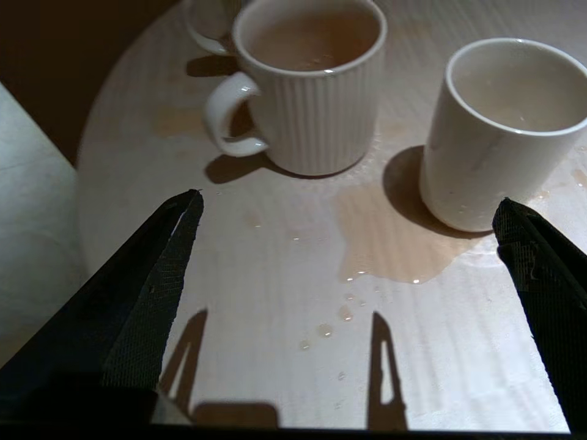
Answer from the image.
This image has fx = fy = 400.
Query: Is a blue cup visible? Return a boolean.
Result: false
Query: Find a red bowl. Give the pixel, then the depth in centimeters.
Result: not in frame
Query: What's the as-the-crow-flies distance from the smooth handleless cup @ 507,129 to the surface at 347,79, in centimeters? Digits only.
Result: 9.6
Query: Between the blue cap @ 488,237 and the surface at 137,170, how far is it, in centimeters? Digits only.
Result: not in view
